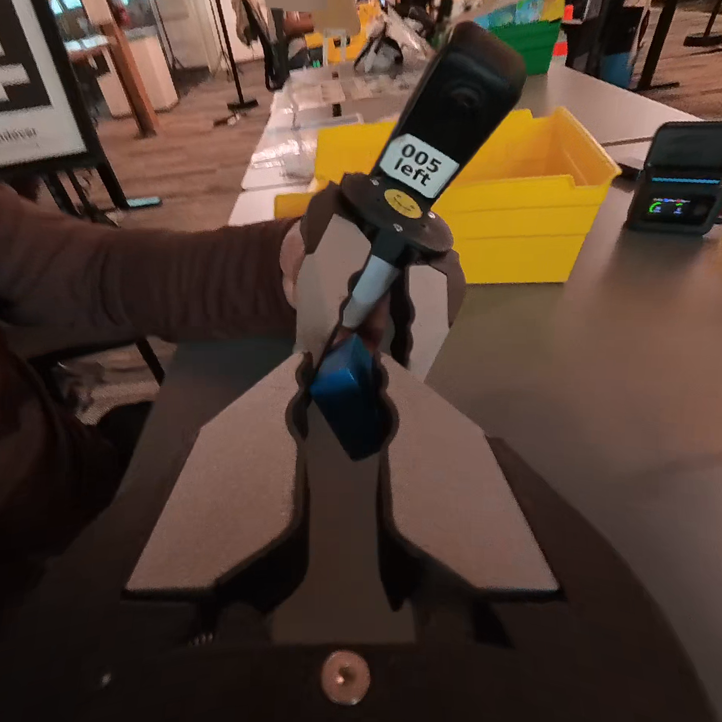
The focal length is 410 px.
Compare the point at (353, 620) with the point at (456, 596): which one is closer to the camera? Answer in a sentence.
Between the point at (353, 620) and the point at (456, 596), the one that comes first in depth is the point at (456, 596).
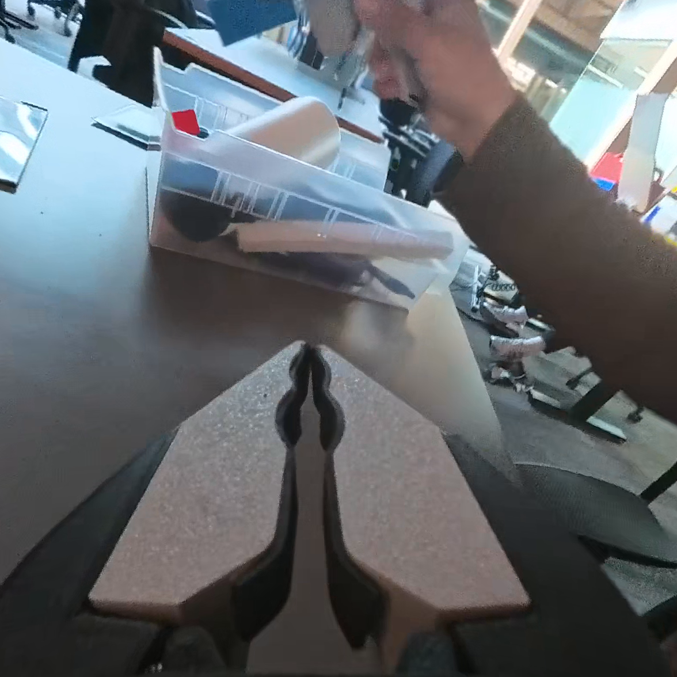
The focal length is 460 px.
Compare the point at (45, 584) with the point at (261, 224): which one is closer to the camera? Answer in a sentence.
Between the point at (45, 584) and the point at (261, 224), the one that comes first in depth is the point at (45, 584).
